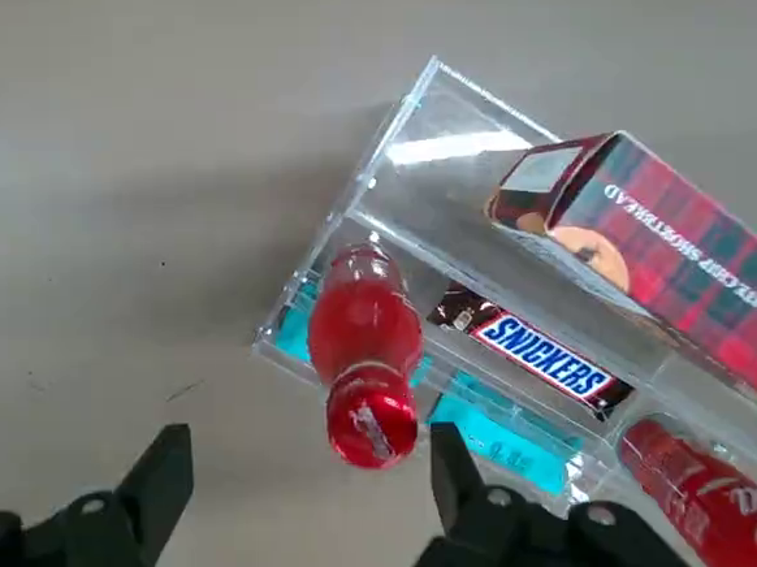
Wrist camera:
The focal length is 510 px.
Prompt: The gripper tips — how far from the outer bottle at (364, 320) (cm)? No need to be exact.
Response: Roughly 5 centimetres.

